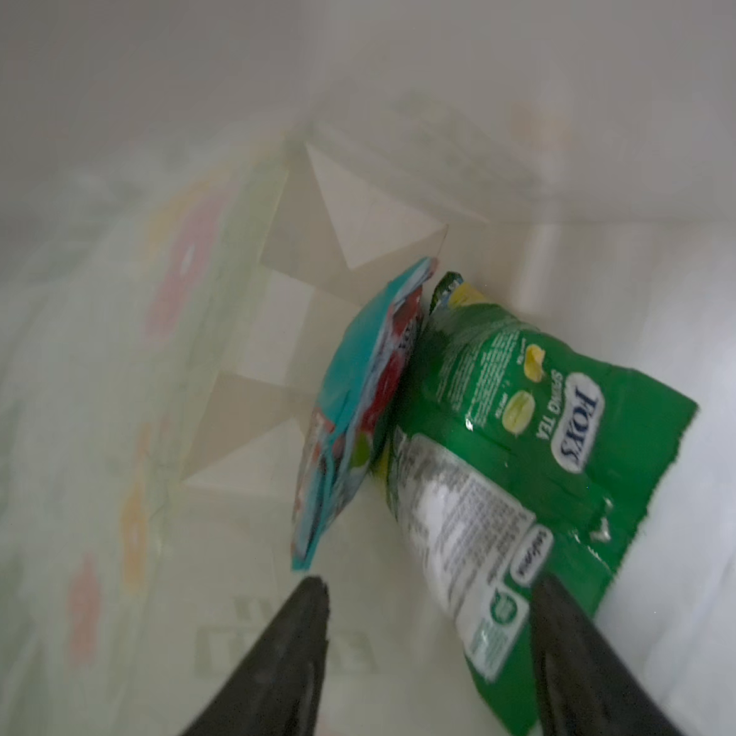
Q: If the photo were rotated 180 degrees, would the teal-and-red packet at [361, 391] be to the right or left of the green Spring Tea packet at [526, 423]?
A: right
Q: Measuring how far the teal-and-red packet at [361, 391] is from the green Spring Tea packet at [526, 423], with the tape's end hooked on the green Spring Tea packet at [526, 423], which way does the tape run across the photo: left or right?
A: left
